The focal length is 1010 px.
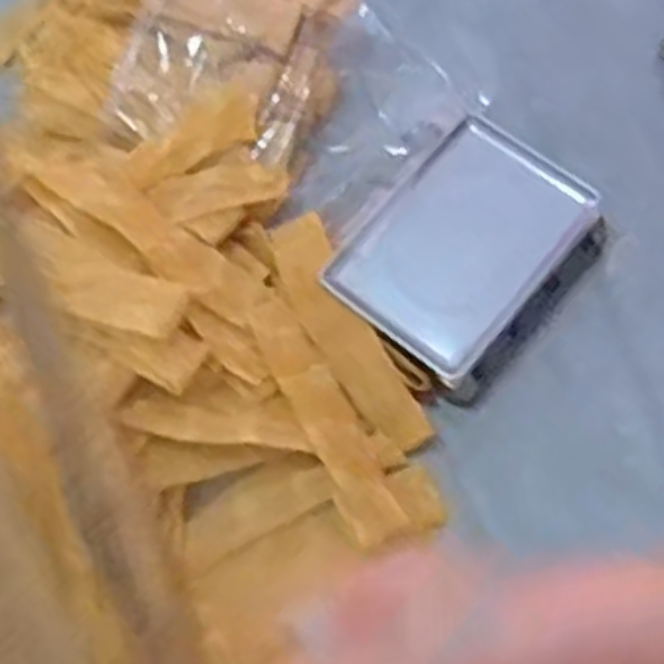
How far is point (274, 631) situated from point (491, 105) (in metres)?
0.83

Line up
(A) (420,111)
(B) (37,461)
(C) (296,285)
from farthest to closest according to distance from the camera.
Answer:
(A) (420,111) → (C) (296,285) → (B) (37,461)

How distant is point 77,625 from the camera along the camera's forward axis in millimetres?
1248

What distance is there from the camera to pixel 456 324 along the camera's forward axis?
1.36 metres

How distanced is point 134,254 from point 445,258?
413 mm

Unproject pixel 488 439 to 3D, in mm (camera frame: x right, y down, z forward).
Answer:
(220, 148, 1400)

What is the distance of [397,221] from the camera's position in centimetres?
141.1

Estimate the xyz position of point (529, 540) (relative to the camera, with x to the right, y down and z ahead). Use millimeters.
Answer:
(278, 289, 1402)

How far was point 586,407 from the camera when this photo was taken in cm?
139.4

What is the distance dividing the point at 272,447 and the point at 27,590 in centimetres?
31.9

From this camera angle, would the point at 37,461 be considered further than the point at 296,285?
No

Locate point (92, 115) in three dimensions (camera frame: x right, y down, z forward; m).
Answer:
(-0.342, -0.318, 1.509)

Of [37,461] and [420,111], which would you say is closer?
[37,461]

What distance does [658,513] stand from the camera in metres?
1.38

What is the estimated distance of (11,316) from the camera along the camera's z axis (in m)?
1.27

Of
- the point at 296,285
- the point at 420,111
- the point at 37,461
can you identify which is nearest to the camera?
the point at 37,461

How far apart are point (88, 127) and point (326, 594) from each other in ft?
2.44

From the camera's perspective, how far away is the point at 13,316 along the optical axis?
4.171ft

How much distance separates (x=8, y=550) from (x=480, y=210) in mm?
731

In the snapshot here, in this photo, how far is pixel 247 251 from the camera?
4.895 feet

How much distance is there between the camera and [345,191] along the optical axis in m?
1.54

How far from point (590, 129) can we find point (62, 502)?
910mm
